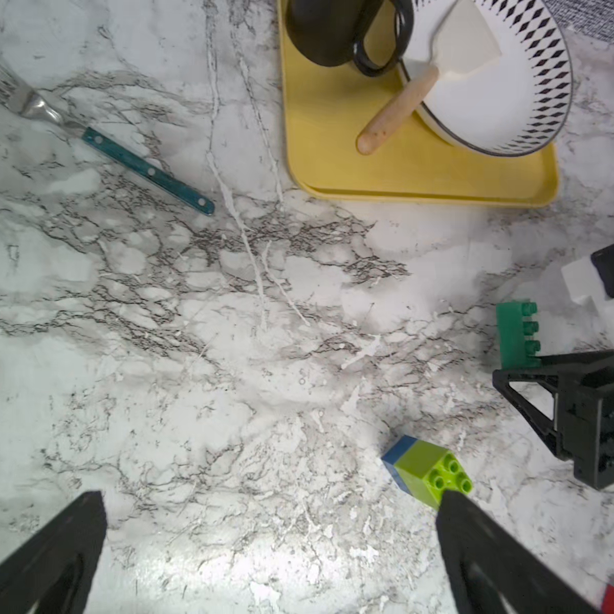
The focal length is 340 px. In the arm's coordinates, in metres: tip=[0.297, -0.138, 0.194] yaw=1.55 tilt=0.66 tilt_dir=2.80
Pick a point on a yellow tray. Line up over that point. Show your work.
Yellow tray: at (416, 169)
Where the gripper would land: (210, 417)
Gap right in the image ≈ 0.195 m
Gap up in the image ≈ 0.217 m
Image right, in the arm's axes = (cos(yaw), sin(yaw)) = (cos(1.55), sin(1.55)) = (0.021, 1.000)
Image up, in the arm's axes = (-sin(yaw), cos(yaw)) = (-1.000, 0.021)
Move = gap right × image right + gap up × image up = 0.195 × (0.021, 1.000) + 0.217 × (-1.000, 0.021) = (-0.213, 0.200) m
Goal = tip + move = (0.297, -0.138) + (-0.213, 0.200) = (0.084, 0.062) m
Distance to move = √((-0.213)² + 0.200²) = 0.292 m
Lined up already (within 0.02 m)? 0.292 ≥ 0.02, so no
